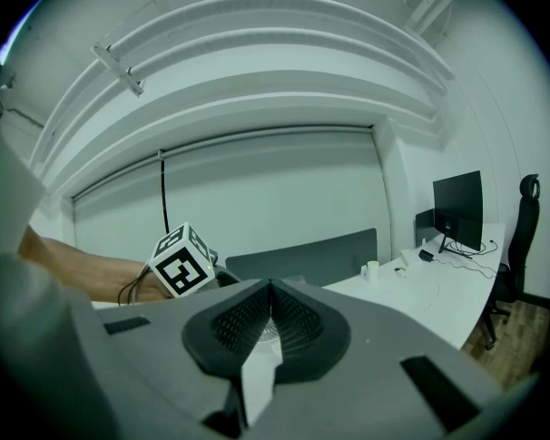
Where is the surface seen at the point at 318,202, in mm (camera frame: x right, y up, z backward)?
(291, 116, -897)

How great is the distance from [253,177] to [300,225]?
444mm

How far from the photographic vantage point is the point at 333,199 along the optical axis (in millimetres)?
904

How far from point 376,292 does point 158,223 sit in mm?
1388

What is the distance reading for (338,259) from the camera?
25.42 inches

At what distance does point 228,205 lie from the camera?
2.824 ft

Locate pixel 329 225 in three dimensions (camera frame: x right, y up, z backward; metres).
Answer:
(0.370, -0.039, -0.904)

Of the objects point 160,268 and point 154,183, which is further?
point 154,183

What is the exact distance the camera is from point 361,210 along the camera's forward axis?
0.92 m

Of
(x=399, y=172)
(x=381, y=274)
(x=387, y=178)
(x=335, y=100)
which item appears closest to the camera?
(x=381, y=274)

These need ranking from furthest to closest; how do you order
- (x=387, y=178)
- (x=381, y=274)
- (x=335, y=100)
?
(x=387, y=178) > (x=335, y=100) > (x=381, y=274)

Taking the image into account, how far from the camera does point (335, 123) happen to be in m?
0.88

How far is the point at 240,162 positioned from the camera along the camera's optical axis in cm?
86.3

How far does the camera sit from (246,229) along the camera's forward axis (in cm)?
87.0

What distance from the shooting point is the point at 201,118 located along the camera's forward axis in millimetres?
643

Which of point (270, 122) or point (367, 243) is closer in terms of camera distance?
point (367, 243)

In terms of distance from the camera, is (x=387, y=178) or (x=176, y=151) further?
(x=387, y=178)

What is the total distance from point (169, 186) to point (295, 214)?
0.93m

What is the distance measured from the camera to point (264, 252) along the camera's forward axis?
608 mm

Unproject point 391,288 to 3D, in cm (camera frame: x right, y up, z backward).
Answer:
(52.8, -31.6, -47.9)

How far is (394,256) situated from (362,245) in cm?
63.7

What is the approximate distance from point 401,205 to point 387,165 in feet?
1.10

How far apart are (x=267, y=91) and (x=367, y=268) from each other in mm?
1232
